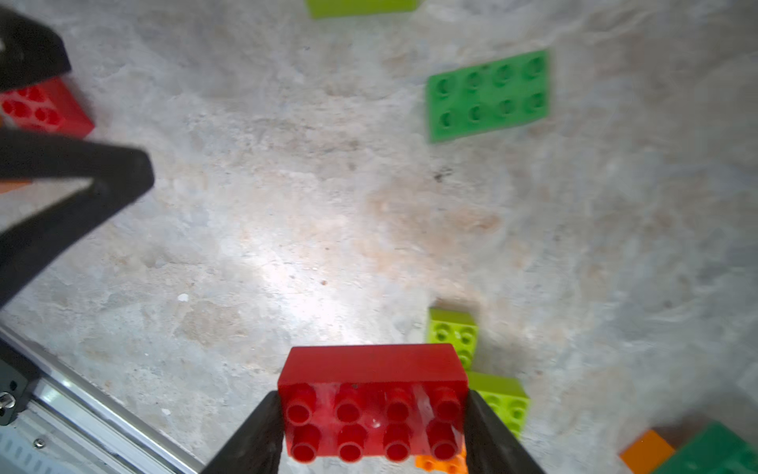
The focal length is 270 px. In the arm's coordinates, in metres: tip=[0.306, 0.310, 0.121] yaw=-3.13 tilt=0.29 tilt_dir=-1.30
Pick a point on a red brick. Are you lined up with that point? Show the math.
Red brick: pixel (371, 369)
Where the gripper would land: (370, 401)
Error right in the picture ≈ 0.001 m
Error up in the picture ≈ 0.014 m
Picture right, in the arm's axes = (cos(yaw), sin(yaw)) = (cos(-3.13), sin(-3.13)) = (-1.000, -0.012)
Picture up, in the arm's axes = (-sin(yaw), cos(yaw)) = (0.012, -1.000)
Move = error right × picture right + error up × picture up = 0.001 × (-1.000, -0.012) + 0.014 × (0.012, -1.000) = (-0.001, -0.014) m
New position = tip + move = (0.306, 0.310) + (-0.001, -0.014) = (0.305, 0.296) m
Length of the move = √((-0.001)² + (-0.014)²) = 0.014 m
Lined up (within 0.02 m)? 0.014 < 0.02, so yes
